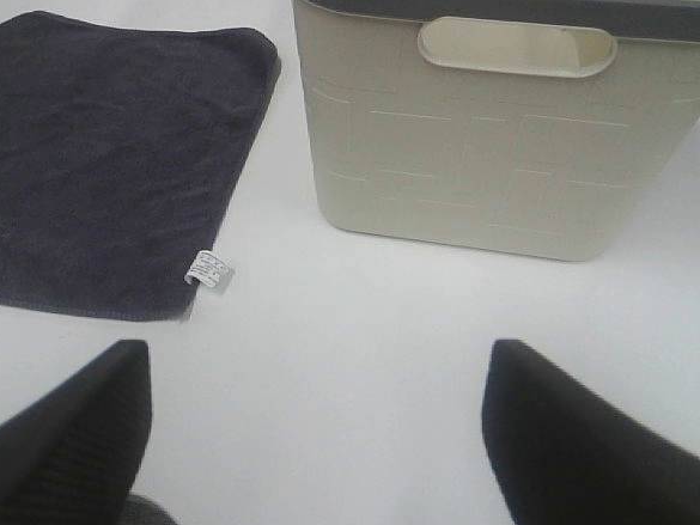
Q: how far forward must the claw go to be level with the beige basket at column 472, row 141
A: 23.0 cm
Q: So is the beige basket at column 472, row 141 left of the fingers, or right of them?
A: right
